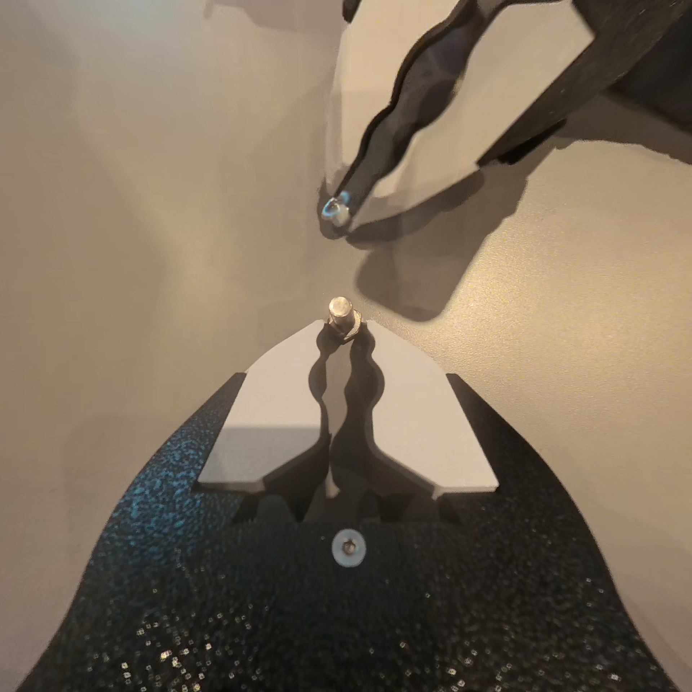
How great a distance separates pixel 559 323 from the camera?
0.140 meters

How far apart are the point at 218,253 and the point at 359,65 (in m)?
0.106

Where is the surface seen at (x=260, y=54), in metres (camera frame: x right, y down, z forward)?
(-0.053, -0.179, 0.178)

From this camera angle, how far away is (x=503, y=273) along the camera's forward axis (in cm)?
14.6

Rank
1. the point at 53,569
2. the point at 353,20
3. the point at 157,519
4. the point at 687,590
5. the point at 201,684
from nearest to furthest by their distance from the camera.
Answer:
the point at 201,684, the point at 157,519, the point at 353,20, the point at 687,590, the point at 53,569

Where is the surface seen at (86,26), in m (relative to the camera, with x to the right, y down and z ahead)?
(-0.171, -0.211, 0.192)

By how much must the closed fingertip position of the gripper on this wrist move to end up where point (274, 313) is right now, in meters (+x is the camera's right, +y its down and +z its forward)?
(-0.038, -0.008, 0.009)

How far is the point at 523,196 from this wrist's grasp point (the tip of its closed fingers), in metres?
0.115

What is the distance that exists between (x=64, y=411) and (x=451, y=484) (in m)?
0.194

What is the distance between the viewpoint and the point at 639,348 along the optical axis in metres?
0.135

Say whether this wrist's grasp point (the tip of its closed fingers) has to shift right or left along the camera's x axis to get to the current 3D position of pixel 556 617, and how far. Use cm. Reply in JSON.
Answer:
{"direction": "right", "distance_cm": 3.0}

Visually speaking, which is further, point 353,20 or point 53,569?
point 53,569

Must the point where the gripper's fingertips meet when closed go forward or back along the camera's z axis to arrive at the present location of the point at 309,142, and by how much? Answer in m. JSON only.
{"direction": "forward", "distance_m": 0.022}

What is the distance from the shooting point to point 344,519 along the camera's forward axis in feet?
0.443

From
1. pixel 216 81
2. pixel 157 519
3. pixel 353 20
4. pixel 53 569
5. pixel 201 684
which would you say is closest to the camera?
pixel 201 684

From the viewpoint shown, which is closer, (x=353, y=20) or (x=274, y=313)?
(x=353, y=20)

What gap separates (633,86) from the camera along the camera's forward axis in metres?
0.153

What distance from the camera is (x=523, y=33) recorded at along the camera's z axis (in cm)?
8.9

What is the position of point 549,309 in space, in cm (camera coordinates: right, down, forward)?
(9.9, -1.8, 14.2)

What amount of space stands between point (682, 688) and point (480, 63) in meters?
0.245

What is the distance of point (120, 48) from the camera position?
187mm

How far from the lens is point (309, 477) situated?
71 millimetres

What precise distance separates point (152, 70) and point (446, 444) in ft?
0.884

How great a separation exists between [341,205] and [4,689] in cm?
27.9

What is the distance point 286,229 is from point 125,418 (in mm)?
131

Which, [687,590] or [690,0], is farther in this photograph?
[687,590]

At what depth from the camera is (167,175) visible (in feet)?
0.560
